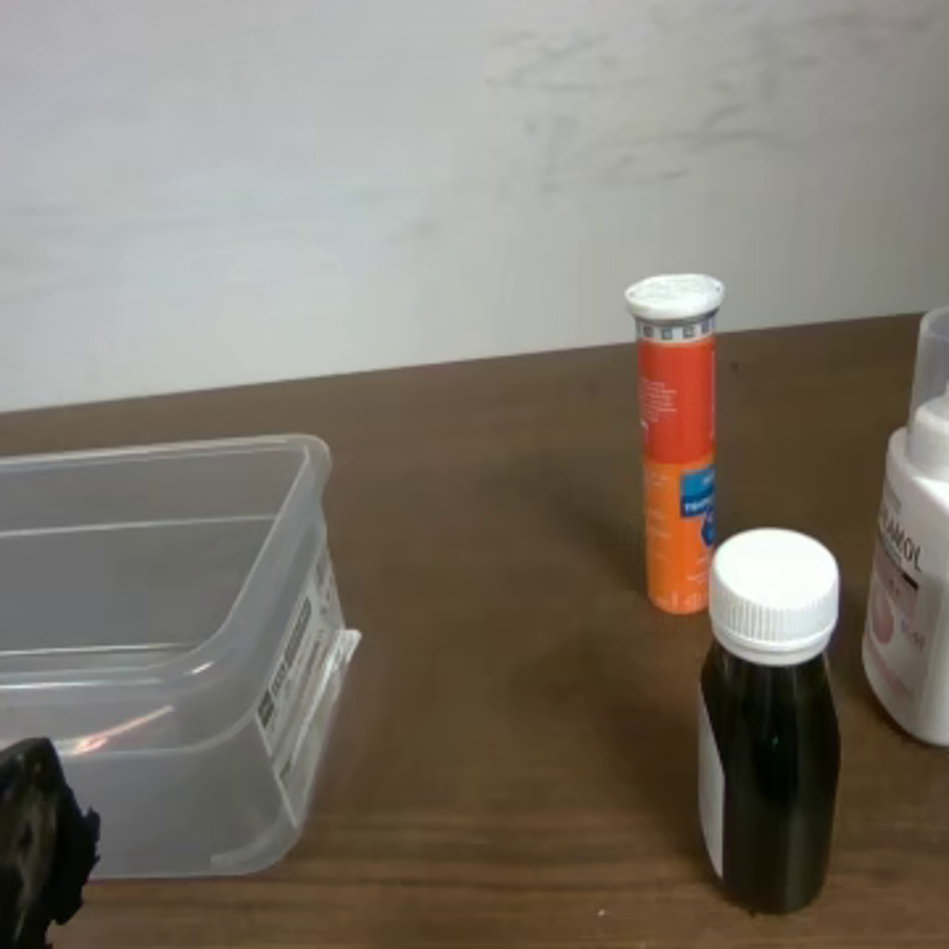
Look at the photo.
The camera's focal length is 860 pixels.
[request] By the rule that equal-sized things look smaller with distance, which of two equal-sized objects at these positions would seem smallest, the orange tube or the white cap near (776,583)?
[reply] the orange tube
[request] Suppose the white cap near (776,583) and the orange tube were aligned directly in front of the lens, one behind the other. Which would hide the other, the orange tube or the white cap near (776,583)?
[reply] the white cap
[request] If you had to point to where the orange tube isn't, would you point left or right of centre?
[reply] left
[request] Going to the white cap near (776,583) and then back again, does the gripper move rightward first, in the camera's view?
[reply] yes
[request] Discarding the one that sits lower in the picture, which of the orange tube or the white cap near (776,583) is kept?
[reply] the orange tube
